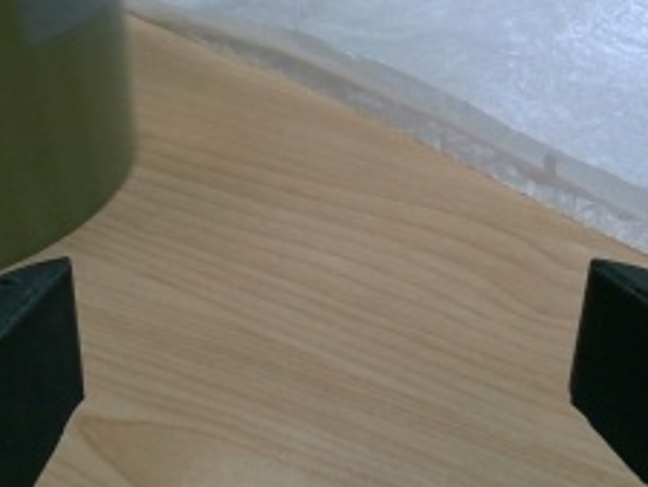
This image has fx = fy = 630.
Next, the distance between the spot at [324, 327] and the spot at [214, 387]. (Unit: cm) 3.8 centimeters.
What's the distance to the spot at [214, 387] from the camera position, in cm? 17.0 centimeters.
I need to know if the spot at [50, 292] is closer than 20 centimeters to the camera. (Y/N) Y.
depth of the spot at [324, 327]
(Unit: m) 0.189 meters.
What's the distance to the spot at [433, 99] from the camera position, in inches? 12.0 inches.
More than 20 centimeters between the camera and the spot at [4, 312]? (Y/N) N.
